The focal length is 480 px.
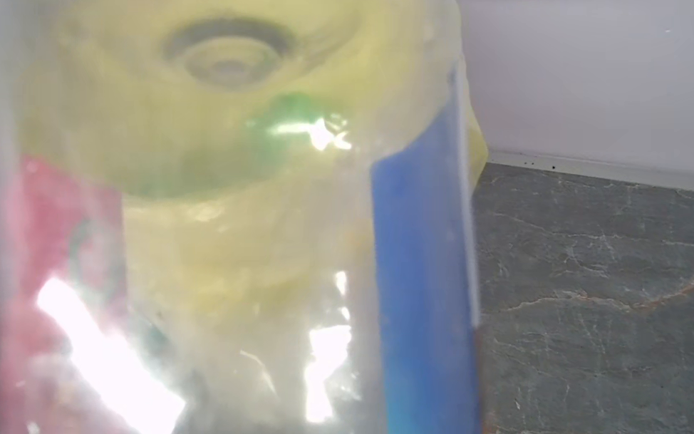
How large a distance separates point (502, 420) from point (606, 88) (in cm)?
34.5

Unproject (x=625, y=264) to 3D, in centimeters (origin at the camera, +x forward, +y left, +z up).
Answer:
(51.9, -26.6, -4.7)

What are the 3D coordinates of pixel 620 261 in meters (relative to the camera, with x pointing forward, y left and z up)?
(0.521, -0.262, -0.046)

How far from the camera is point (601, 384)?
1.457 feet

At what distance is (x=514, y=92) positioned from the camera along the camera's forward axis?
1.957ft

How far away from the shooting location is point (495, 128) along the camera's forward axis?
636mm

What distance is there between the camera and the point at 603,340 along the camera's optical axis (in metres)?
0.470

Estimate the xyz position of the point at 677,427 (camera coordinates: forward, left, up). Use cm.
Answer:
(41.9, -26.0, -16.1)

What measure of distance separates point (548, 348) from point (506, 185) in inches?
7.66

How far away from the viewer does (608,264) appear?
519 millimetres

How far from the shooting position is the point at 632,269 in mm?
515

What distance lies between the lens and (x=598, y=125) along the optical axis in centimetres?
59.8

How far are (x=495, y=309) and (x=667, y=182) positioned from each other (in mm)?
245

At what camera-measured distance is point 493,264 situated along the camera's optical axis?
20.87 inches

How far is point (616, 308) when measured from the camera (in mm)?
488
